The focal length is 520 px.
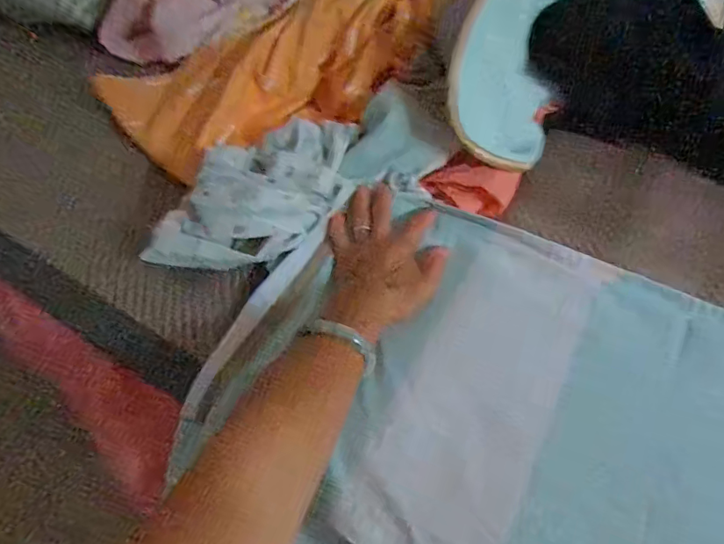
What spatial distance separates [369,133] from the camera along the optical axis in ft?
1.910

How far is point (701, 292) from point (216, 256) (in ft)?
1.604

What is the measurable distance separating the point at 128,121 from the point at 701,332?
746 mm

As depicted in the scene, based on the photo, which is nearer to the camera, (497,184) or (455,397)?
(455,397)

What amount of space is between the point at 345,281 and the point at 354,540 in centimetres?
22.9

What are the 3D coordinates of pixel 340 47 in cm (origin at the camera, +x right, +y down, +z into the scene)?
(-2.9, -29.4, 66.7)

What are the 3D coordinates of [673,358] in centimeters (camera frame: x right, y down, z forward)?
(28.0, 7.7, 45.2)

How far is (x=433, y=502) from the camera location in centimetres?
39.3

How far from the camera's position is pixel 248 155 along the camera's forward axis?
0.592 meters

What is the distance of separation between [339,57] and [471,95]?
0.217 metres

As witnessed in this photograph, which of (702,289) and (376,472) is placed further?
(702,289)

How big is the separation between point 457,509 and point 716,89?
568 millimetres

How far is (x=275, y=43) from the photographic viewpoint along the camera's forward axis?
2.174 ft

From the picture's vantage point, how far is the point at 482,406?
44.6 cm

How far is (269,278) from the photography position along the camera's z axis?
1.711 ft

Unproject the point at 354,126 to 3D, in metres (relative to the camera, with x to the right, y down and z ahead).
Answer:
(-0.009, -0.170, 0.596)

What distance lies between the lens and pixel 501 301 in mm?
498

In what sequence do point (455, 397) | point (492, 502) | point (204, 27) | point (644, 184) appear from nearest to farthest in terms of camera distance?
point (492, 502)
point (455, 397)
point (644, 184)
point (204, 27)

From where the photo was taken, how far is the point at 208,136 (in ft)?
2.017

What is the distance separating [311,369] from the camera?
0.389 metres

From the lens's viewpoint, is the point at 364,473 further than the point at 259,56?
No

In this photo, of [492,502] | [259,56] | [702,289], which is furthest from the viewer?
[259,56]

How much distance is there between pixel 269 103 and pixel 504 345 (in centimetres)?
41.8
